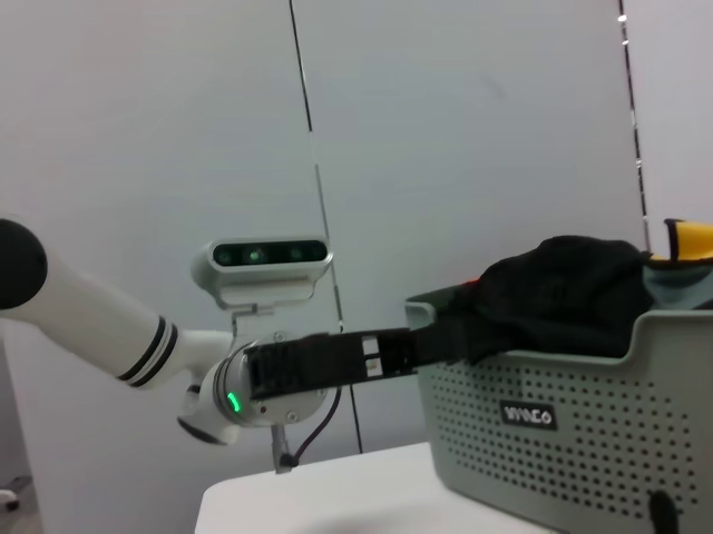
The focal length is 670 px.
I need the actual distance from pixel 570,178 to pixel 129,464, not the on-screen one.
a: 20 cm
b: 44 cm
c: 65 cm
d: 30 cm
c
Tell me whether pixel 172,335 is closer to the camera than pixel 162,276.
a: No
b: Yes
b
depth of pixel 497,215
a: 259 cm
b: 86 cm
c: 149 cm
b
Depth to pixel 570,178, please.
a: 87 cm
b: 60 cm
c: 128 cm
d: 187 cm
a
Check if pixel 552,265 is closer to camera than pixel 129,464.
a: Yes
b: No
a
Estimate depth: pixel 513,429.
a: 21 cm
b: 12 cm
c: 35 cm
d: 58 cm
d
What is the Euclidean distance between pixel 497,215 and pixel 172,335?
a: 10 cm
b: 48 cm
c: 22 cm
b
